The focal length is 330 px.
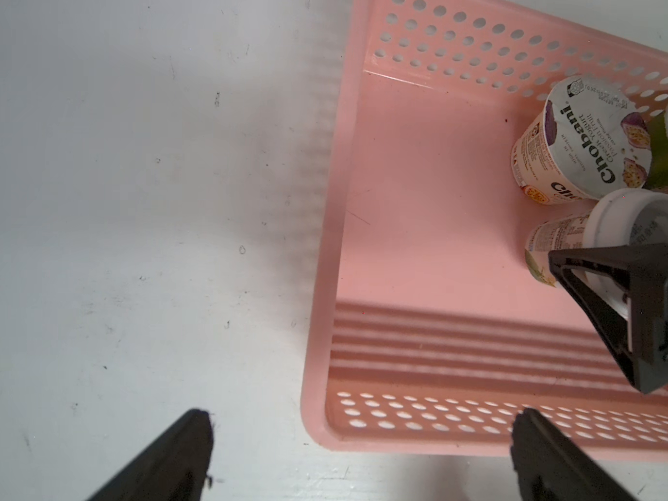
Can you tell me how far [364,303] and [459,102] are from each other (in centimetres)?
18.4

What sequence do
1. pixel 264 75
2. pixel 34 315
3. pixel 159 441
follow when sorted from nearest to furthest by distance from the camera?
pixel 159 441 < pixel 34 315 < pixel 264 75

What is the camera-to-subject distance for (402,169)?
0.258m

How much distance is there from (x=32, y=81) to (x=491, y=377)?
1.257 ft

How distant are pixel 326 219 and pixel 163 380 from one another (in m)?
0.150

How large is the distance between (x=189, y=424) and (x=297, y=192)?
0.179m

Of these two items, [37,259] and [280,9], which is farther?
[280,9]

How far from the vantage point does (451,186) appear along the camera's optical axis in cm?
26.1

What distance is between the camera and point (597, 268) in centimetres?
14.6

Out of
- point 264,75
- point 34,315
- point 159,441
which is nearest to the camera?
point 159,441

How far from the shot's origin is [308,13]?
10.77 inches

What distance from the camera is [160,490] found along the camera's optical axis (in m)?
0.078

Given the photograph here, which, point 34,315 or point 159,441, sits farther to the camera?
point 34,315

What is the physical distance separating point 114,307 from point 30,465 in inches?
3.50

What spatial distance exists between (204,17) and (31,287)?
216mm

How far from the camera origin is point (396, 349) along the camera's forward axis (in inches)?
9.37

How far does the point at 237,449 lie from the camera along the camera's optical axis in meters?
0.221

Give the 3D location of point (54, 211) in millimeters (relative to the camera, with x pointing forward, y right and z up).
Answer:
(230, -180, 25)

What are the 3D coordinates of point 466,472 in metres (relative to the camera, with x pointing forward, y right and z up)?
(0.234, 0.096, -0.149)

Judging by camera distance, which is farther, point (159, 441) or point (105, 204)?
point (105, 204)

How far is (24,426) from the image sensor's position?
0.211 m

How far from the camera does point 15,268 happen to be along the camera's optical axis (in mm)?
223

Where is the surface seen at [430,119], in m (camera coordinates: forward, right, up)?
(0.267, 0.083, 0.105)
